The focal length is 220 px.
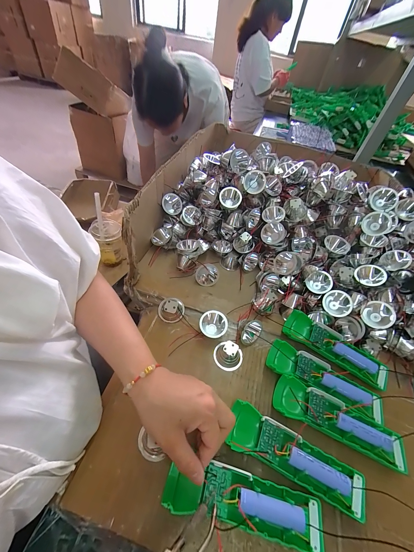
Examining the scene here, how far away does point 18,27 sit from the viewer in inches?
49.91

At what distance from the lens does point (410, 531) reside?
9.00 inches

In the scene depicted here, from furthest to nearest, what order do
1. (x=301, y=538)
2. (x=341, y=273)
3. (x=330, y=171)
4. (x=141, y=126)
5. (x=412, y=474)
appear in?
(x=141, y=126) → (x=330, y=171) → (x=341, y=273) → (x=412, y=474) → (x=301, y=538)

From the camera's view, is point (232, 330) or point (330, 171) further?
point (330, 171)

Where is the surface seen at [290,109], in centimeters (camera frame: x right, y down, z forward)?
(39.5, -78.8, 105.1)

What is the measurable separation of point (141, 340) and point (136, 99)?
0.64 metres

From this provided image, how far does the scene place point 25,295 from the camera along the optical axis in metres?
0.16

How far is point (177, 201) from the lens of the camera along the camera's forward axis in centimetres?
45.0

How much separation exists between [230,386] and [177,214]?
330 millimetres

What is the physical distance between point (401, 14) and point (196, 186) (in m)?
0.57

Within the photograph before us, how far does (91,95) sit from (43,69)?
3.215 ft

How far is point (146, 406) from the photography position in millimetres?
217

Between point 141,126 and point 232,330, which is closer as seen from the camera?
point 232,330

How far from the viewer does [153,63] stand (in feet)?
1.76

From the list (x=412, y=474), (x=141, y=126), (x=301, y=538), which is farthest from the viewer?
(x=141, y=126)

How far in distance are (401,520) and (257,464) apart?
0.502ft

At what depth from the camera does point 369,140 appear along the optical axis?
1.983 feet

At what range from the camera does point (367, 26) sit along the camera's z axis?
2.092ft

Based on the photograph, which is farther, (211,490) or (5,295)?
(211,490)

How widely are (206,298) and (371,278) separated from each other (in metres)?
0.27

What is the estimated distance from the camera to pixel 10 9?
117.9 cm

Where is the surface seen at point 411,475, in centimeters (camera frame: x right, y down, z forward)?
(23.7, 23.2, 25.7)

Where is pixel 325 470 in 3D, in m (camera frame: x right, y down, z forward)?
(0.127, 0.208, 0.237)
